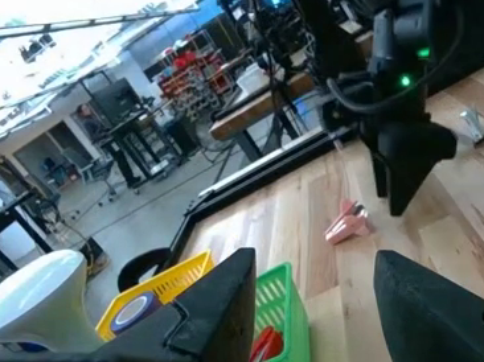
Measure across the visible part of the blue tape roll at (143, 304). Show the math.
True size ≈ 6.4 cm
Edges: (110, 327), (157, 296)
Size in pixels = √((157 − 110)² + (327 − 296)²) = 56 px
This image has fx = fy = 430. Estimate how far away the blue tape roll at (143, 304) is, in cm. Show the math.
Depth = focal length × true size / size in pixels = 430 × 6.4 / 56 = 49.1 cm
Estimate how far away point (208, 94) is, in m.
4.706
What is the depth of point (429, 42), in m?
0.331
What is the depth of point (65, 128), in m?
4.718
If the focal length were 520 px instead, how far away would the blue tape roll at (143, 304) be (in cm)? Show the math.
Depth = focal length × true size / size in pixels = 520 × 6.4 / 56 = 59.4 cm
